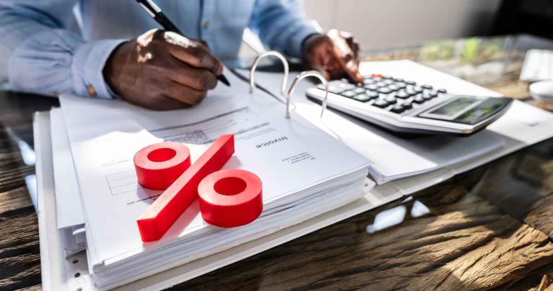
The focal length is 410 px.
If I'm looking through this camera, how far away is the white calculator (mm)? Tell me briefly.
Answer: The depth is 388 mm.
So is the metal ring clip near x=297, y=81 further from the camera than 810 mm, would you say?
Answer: Nope.
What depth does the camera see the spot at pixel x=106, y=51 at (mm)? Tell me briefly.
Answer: Estimated at 410 mm.
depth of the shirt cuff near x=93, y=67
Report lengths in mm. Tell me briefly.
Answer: Around 408 mm.
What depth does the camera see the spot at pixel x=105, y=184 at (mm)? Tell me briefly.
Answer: 270 mm, roughly.
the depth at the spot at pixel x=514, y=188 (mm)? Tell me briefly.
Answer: The camera is 343 mm from the spot at pixel x=514, y=188.
